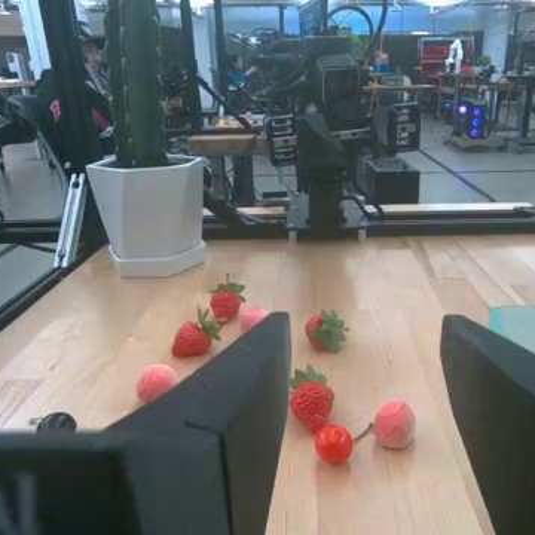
**After an up-down flip of the picture, where would the small red round fruit at <333, 437> sit relative to the small red strawberry at <192, 341>: right or left?**
right

**Switching this landscape shot to portrait by rotating it 90 degrees to the left, is the small red strawberry at <192, 341> above or below the small red round fruit at <333, 437>?**
below

